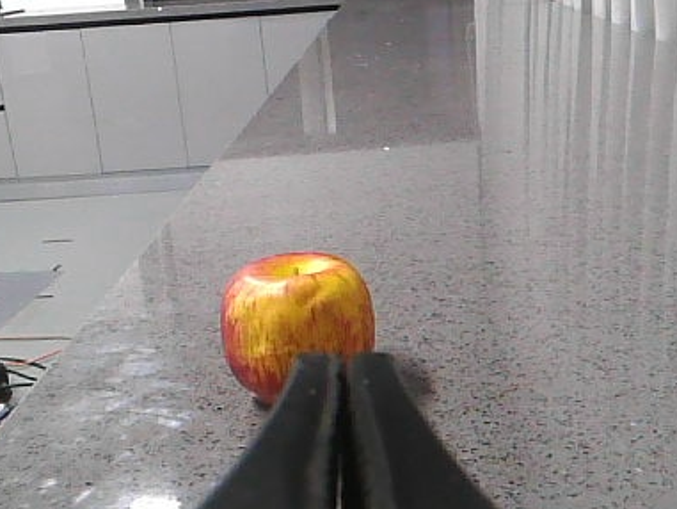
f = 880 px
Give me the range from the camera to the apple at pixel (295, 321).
38.6 centimeters.
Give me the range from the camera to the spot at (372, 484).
9.8 centimeters.
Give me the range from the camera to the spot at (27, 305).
290.8 centimeters.
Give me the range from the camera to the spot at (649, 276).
53.5 centimeters.
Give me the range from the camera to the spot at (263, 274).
40.6 centimeters.
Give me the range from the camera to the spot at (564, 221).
64.5 centimeters.
